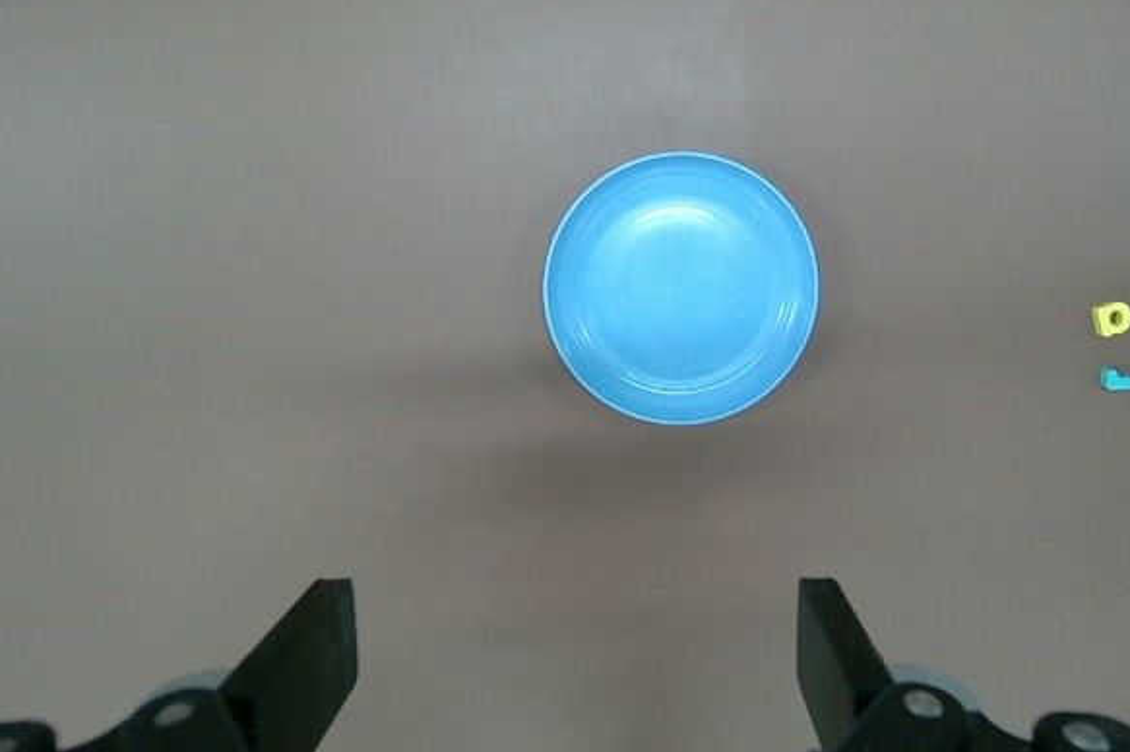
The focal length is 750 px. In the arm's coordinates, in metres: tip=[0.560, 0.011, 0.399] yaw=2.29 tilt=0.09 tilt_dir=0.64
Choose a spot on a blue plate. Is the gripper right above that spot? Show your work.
Blue plate: at (683, 272)
Where the gripper would land: (615, 299)
Gap right in the image ≈ 0.050 m
Gap up in the image ≈ 0.019 m
Image right, in the arm's axes = (cos(yaw), sin(yaw)) = (cos(2.29), sin(2.29)) = (-0.659, 0.752)
Image up, in the arm's axes = (-sin(yaw), cos(yaw)) = (-0.752, -0.659)
Move = gap right · image right + gap up · image up = 0.050 · (-0.659, 0.752) + 0.019 · (-0.752, -0.659) = (-0.047, 0.025) m
Goal = tip + move = (0.560, 0.011) + (-0.047, 0.025) = (0.513, 0.036) m
Length of the move = √((-0.047)² + 0.025²) = 0.053 m
Lined up (within 0.02 m)? 0.053 ≥ 0.02, so no
